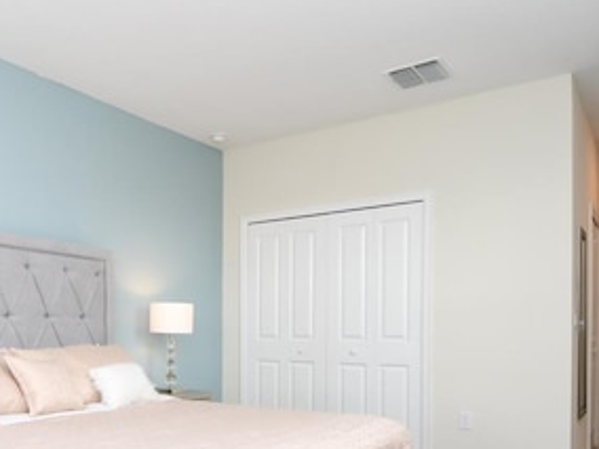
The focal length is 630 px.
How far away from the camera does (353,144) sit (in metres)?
4.90

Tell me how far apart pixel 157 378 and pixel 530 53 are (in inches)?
122

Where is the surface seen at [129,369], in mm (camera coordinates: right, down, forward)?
(-955, 818, 3349)

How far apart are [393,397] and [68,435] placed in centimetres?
279

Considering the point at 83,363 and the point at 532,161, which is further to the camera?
the point at 532,161

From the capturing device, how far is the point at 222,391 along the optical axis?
517cm

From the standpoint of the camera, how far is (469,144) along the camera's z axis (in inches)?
176

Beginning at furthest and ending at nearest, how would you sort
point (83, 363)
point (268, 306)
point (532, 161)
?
point (268, 306) → point (532, 161) → point (83, 363)

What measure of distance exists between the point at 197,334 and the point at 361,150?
1.88m

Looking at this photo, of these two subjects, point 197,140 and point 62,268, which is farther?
point 197,140

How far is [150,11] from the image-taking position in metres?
3.07

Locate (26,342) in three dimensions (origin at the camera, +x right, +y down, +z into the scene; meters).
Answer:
(-1.53, 0.66, 3.26)

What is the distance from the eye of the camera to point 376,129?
15.8 ft

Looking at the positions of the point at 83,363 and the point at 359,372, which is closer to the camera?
the point at 83,363

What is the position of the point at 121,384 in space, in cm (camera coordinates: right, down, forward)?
(-96, 87, 320)

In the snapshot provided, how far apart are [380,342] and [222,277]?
1.47m

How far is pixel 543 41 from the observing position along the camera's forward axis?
3711 mm

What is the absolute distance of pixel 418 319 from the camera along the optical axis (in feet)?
14.8

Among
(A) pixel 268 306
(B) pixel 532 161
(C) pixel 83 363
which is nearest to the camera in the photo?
(C) pixel 83 363

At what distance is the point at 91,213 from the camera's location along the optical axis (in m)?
3.99

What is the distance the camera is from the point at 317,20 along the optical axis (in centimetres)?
328

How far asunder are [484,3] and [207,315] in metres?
2.98

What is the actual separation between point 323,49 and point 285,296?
2074 mm
